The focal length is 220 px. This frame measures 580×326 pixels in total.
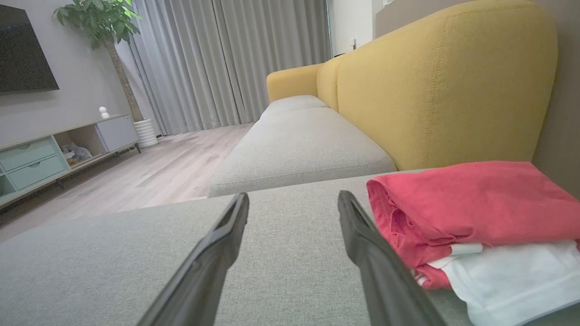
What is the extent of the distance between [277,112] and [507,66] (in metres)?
1.292

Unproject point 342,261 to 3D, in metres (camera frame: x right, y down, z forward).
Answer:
(0.057, 0.087, 0.241)

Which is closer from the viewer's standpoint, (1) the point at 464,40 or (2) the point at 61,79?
(1) the point at 464,40

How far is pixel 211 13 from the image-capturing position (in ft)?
10.088

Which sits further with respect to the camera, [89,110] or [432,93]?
[89,110]

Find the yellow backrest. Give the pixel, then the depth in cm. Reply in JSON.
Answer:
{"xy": [444, 81], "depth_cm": 47.0}

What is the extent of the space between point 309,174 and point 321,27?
11.022ft

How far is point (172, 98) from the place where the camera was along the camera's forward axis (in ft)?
11.642

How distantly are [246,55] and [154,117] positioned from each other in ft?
6.031

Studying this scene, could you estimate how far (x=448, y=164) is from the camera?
0.538 m

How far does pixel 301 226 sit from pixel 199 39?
3.843 m

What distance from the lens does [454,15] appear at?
0.446 m

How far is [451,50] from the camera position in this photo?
1.474 ft

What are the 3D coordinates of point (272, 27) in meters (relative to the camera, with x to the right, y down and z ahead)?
(-0.255, -2.189, 3.142)

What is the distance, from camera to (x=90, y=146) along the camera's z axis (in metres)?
2.277

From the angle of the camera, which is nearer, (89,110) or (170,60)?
(89,110)

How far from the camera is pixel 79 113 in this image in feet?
7.834

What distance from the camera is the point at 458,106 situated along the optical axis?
0.481m
